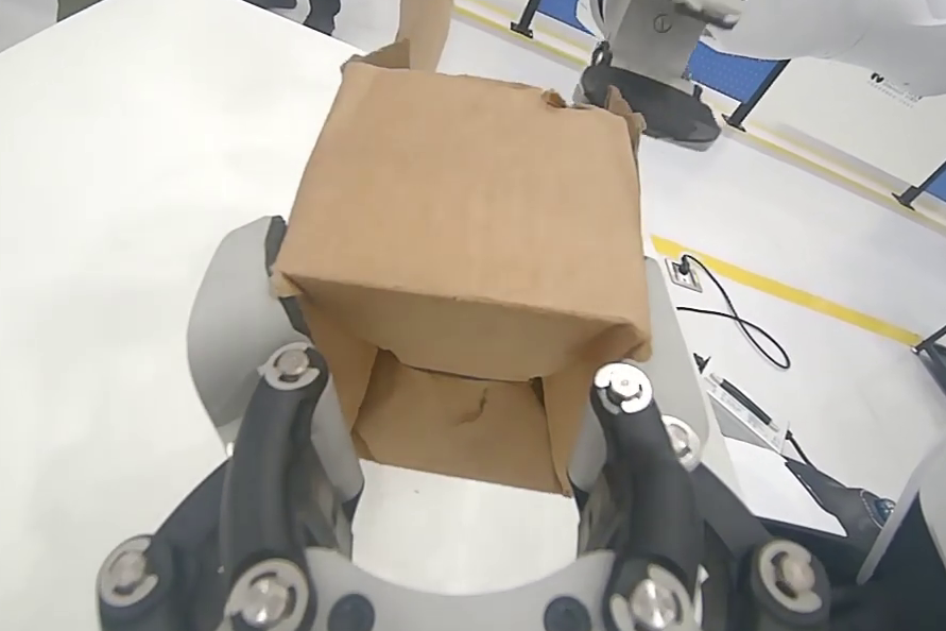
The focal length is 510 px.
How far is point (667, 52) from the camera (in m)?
0.24
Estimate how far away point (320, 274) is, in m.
0.10
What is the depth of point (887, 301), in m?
2.17
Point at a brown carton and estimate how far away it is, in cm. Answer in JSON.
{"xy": [463, 263], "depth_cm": 10.6}
